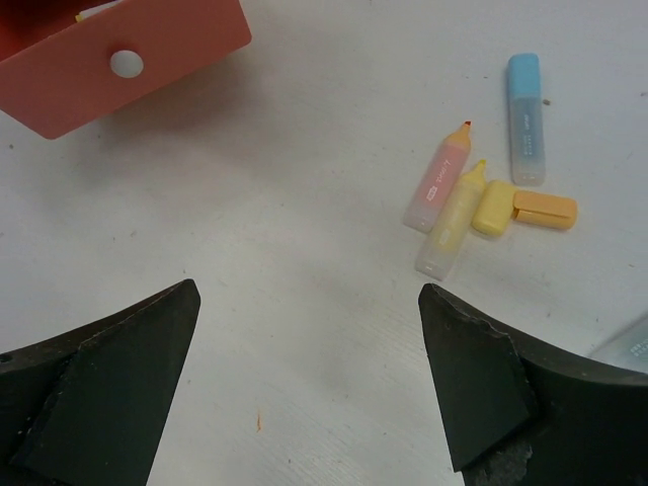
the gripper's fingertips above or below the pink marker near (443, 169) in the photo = below
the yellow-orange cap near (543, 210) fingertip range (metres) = 0.217
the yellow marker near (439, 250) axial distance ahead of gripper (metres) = 0.102
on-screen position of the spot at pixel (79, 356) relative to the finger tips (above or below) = below
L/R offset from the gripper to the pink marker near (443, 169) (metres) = 0.099 right
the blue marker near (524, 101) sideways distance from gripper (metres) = 0.167 right
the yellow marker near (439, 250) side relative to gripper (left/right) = right
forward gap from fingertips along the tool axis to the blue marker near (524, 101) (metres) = 0.212
